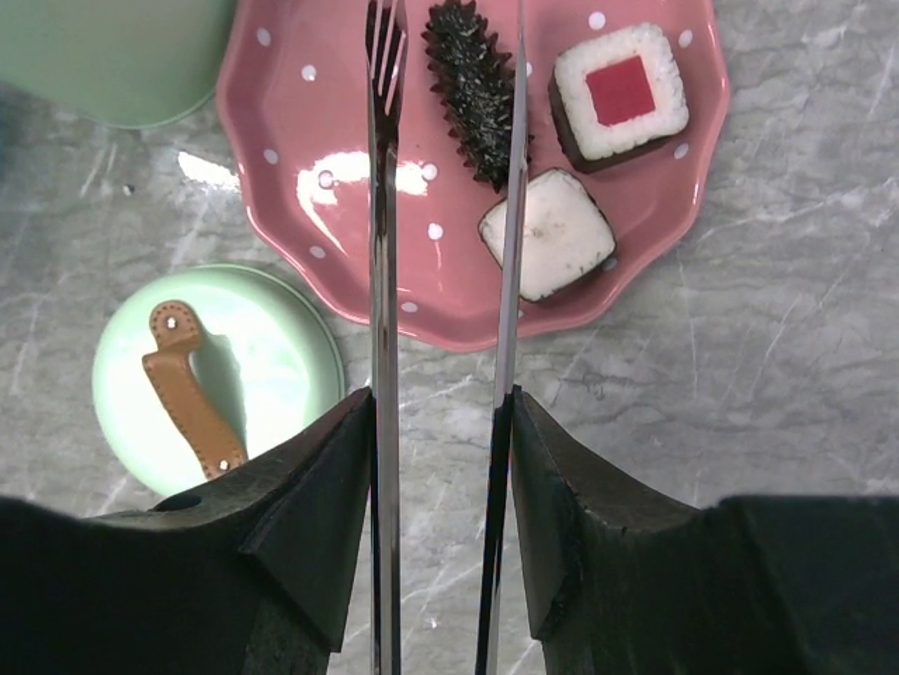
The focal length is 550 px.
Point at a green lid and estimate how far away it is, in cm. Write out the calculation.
Pixel: (267, 364)
Edge pixels: (100, 421), (316, 312)
Span in the image = √((316 − 100)² + (421 − 312)²) = 242 px
True span ≈ 10.4 cm
Distance from the camera = focal length × true span / span in the image = 550 × 10.4 / 242 = 23.6 cm
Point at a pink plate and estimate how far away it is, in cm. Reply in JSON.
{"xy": [291, 83], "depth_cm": 23.0}
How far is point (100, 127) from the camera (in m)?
0.248
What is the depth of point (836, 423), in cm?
23.7
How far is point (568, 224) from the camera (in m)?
0.204
